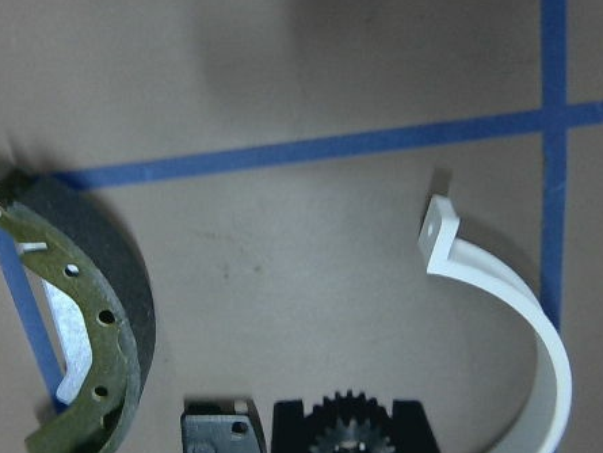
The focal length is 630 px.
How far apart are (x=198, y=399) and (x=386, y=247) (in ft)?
0.408

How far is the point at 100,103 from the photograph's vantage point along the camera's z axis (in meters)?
0.252

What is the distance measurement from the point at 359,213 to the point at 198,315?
0.297ft

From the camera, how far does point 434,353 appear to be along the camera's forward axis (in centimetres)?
30.6

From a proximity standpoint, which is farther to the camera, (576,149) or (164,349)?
(164,349)

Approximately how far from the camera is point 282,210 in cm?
27.3

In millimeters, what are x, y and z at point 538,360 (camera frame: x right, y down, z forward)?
(114, 64, 304)

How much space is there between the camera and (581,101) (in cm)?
25.3

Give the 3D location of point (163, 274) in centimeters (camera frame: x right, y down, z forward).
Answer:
(-6.3, 2.2, 28.7)

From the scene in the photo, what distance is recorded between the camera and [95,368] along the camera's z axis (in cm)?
28.9

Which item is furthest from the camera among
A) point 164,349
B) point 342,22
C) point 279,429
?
point 164,349

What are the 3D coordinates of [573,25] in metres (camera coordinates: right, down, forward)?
(0.105, -0.078, 0.241)

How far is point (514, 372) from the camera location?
12.25 inches

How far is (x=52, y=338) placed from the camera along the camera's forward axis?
11.83 inches

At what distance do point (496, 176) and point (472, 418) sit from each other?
0.132 meters

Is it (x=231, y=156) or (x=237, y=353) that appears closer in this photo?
(x=231, y=156)

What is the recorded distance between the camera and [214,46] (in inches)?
9.57

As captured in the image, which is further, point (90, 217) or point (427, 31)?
point (90, 217)

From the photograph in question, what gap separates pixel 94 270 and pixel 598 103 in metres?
0.213

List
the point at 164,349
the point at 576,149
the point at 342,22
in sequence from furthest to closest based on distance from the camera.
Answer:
1. the point at 164,349
2. the point at 576,149
3. the point at 342,22

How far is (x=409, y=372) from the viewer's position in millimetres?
311

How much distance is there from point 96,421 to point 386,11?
225 mm

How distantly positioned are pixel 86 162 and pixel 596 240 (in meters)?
0.225
